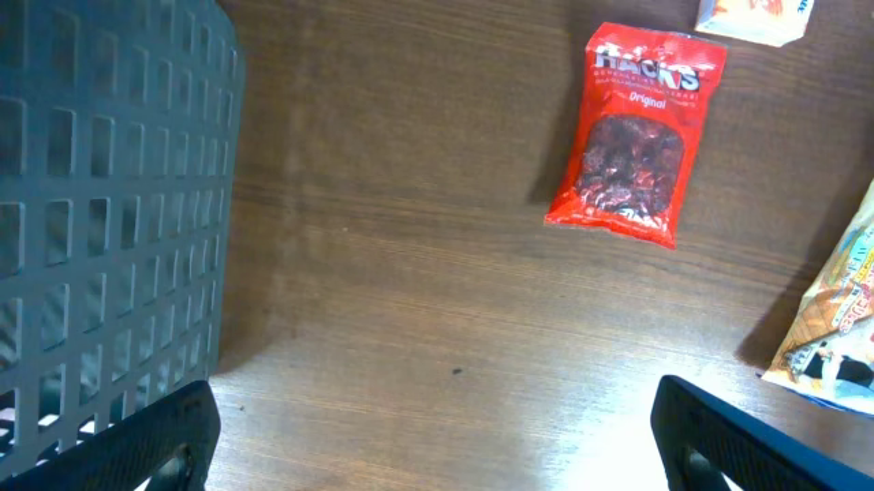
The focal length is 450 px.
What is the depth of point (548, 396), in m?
0.410
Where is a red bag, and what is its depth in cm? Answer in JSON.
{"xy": [653, 70], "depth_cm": 34.6}
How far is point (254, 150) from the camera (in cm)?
38.4
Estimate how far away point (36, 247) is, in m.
0.173
